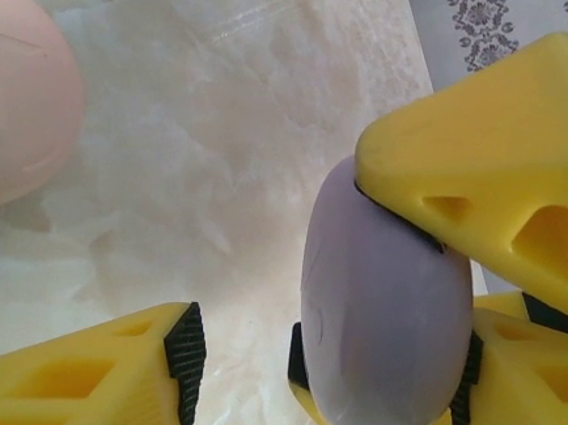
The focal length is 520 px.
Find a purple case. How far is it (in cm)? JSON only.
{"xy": [384, 322], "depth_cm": 6.8}
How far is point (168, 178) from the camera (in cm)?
16.1
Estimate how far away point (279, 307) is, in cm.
19.7
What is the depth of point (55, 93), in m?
0.108
